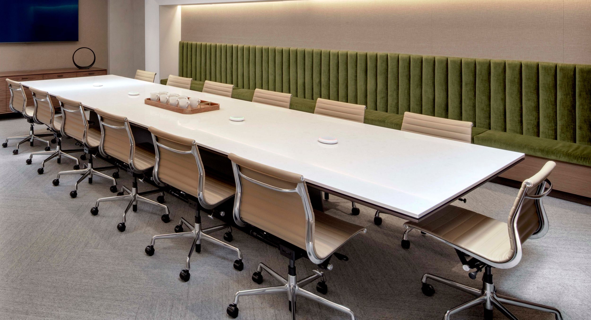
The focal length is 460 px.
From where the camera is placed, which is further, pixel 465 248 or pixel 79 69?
pixel 79 69

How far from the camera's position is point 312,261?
2.25m

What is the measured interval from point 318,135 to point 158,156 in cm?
114

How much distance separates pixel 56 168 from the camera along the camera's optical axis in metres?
5.17

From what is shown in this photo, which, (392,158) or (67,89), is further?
(67,89)

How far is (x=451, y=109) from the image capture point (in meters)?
5.43

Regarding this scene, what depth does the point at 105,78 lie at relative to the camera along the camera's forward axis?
263 inches

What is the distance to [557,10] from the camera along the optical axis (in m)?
4.80

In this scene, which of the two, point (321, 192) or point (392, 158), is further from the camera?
point (321, 192)

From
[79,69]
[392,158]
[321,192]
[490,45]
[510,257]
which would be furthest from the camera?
[79,69]

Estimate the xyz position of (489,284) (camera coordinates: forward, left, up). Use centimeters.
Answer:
(253, -106, -68)

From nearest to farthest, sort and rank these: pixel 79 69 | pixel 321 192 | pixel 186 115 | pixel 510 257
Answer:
pixel 510 257
pixel 321 192
pixel 186 115
pixel 79 69

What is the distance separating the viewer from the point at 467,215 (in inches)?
107

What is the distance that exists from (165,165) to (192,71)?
6164mm

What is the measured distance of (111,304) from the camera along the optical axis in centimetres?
267

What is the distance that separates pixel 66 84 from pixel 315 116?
366cm

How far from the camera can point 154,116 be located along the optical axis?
391cm

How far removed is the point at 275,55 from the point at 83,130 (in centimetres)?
380

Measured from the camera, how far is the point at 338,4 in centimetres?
671

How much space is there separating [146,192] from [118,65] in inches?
255

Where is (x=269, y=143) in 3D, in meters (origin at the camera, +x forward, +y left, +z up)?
(3.12, 0.18, 0.11)

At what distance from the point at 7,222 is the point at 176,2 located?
603 cm

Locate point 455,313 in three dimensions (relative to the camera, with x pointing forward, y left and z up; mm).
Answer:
(2547, -880, -842)
